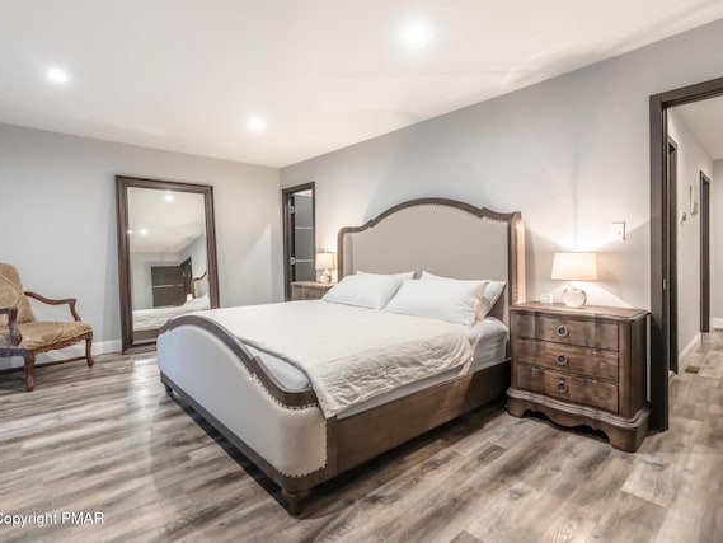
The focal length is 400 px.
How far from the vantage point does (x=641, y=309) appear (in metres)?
2.72

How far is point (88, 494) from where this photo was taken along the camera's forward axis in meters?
1.93

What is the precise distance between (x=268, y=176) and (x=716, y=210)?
20.9 feet

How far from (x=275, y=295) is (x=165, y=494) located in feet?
13.9

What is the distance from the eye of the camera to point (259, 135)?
4411 millimetres

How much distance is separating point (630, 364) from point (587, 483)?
78 centimetres

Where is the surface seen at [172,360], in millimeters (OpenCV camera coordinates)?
(-1480, 693, 3044)

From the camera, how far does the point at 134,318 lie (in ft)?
15.5

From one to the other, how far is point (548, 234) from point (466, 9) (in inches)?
68.6

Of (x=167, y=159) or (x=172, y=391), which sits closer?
(x=172, y=391)

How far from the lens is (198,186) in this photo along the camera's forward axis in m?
5.17

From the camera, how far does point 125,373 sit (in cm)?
387

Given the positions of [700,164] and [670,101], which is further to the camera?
[700,164]

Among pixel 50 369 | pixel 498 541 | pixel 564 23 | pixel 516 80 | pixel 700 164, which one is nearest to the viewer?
pixel 498 541

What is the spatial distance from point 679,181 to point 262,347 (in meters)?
4.02

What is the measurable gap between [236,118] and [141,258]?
7.13 feet

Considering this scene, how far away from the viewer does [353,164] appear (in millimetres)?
4847

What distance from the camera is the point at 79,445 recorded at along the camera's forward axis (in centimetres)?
241

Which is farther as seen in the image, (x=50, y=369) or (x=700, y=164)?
(x=700, y=164)

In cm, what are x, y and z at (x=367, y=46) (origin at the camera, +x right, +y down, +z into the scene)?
(4, -147, 259)

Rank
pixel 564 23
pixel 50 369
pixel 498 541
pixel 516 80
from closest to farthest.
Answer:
pixel 498 541, pixel 564 23, pixel 516 80, pixel 50 369

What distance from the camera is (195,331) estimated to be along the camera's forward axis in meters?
2.63

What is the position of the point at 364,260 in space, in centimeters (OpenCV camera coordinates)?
(2, -13, 455)
